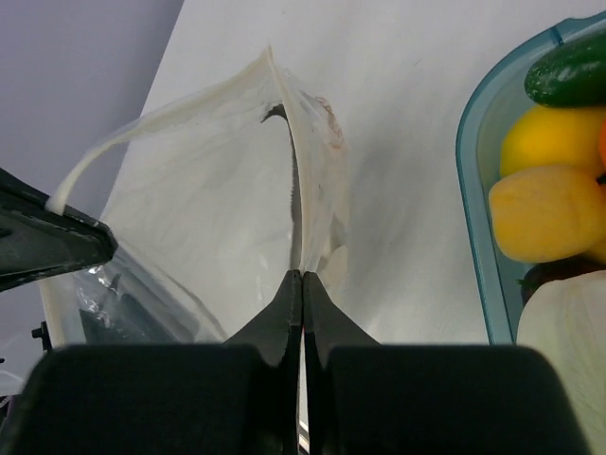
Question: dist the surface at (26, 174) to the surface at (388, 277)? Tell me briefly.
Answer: Looks like 60.7 centimetres.

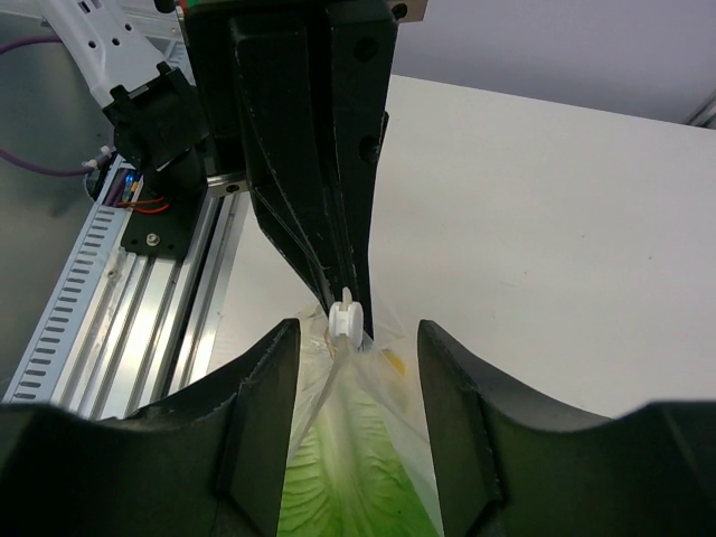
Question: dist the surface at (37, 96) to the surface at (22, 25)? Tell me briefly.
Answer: Looks like 13.9 centimetres.

